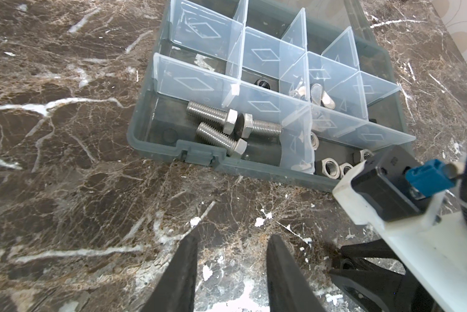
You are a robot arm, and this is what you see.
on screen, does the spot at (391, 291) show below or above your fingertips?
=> The spot at (391, 291) appears below the fingertips in the image.
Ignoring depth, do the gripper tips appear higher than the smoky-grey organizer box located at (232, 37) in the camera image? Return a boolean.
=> False.
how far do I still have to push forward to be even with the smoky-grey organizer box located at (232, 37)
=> It's 179 millimeters.
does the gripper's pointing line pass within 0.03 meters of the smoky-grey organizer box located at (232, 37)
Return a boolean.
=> false
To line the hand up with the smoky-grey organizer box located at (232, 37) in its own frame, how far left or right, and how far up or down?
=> Move the gripper 4 millimeters right and 67 millimeters up.
